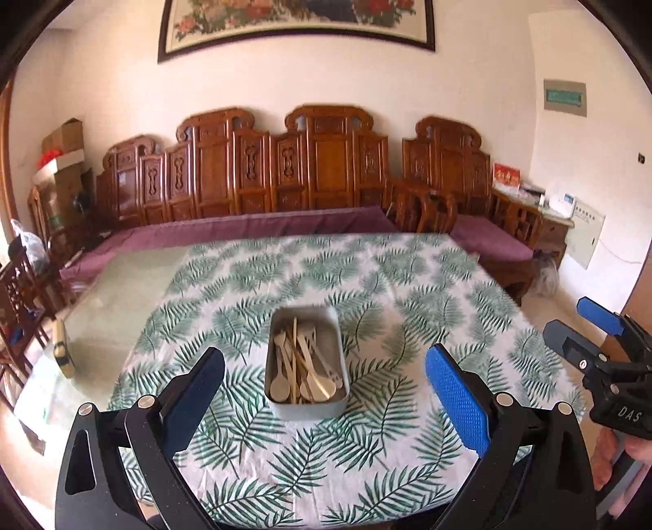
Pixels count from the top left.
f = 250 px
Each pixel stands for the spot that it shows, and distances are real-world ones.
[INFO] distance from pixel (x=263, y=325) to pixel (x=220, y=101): 1.435 m
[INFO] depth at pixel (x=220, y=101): 1.155 m
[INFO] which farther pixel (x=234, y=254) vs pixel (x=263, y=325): pixel (x=234, y=254)
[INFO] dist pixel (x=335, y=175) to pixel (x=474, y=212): 0.997 m
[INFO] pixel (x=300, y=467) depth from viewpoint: 0.271 m
